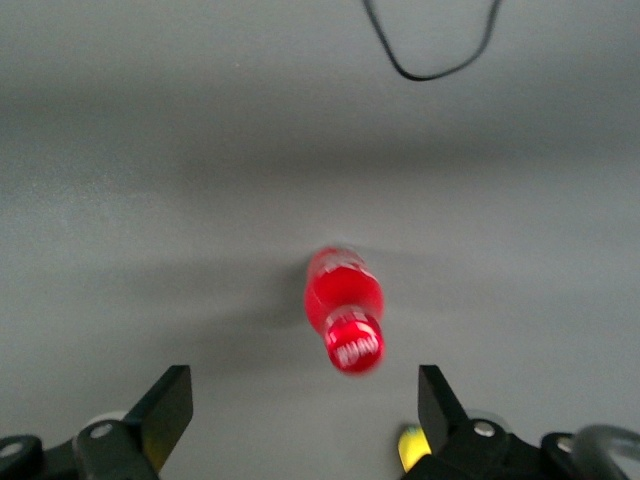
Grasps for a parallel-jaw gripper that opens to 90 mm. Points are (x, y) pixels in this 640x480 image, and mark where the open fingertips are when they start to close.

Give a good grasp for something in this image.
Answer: [[301, 334], [390, 302]]

